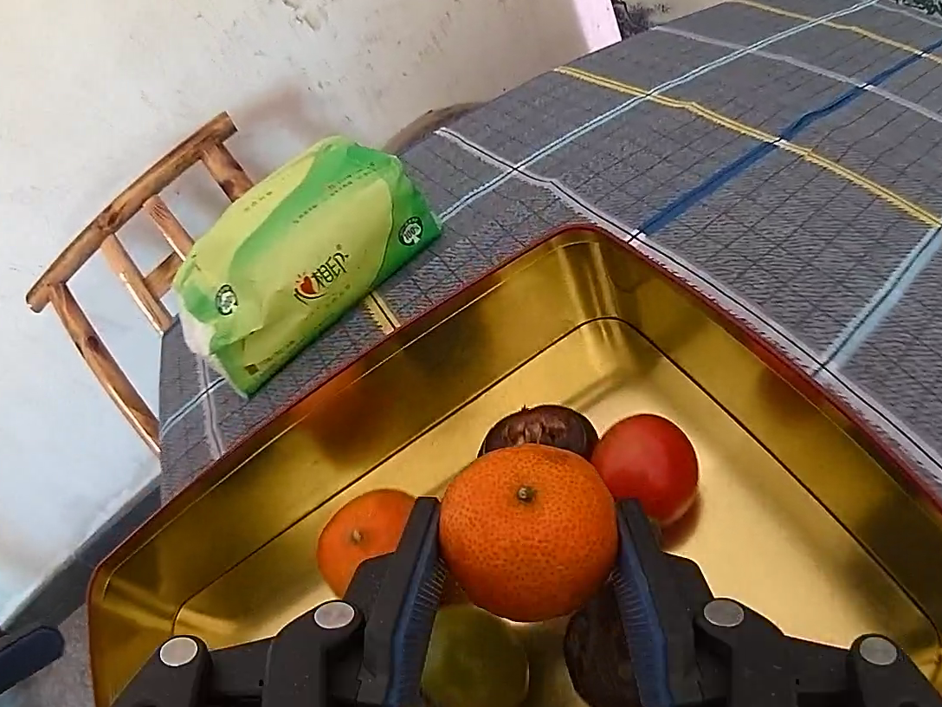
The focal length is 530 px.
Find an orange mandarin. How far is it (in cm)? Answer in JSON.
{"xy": [527, 528], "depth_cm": 9.9}
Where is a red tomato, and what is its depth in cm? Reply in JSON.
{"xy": [648, 467], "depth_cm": 13.5}
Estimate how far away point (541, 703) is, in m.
0.132
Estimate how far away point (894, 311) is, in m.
0.166
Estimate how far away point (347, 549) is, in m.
0.140
